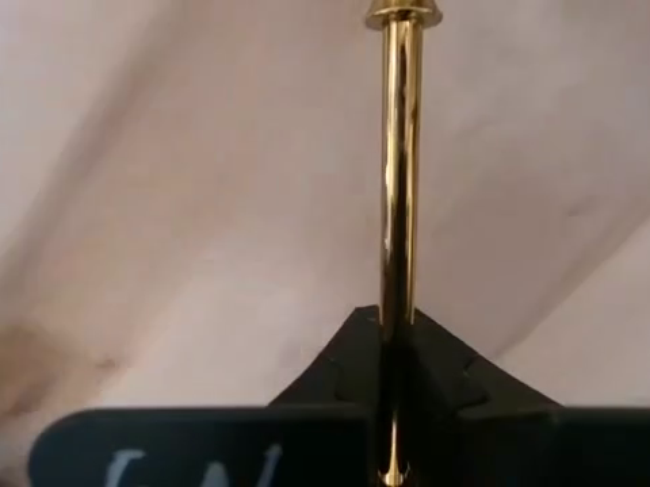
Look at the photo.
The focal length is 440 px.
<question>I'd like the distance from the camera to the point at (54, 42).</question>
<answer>4.3 inches</answer>
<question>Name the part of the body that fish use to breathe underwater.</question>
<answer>Fish use their gills to breathe underwater.</answer>
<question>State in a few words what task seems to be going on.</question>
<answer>Gripping a gold rod</answer>
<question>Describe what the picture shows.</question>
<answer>A black gripper is at the bottom of the view, around a shiny gold rod with a flared end, against a blurry pale pinkish-beige background.</answer>
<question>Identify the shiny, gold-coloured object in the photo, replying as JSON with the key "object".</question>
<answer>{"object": "metal rod"}</answer>
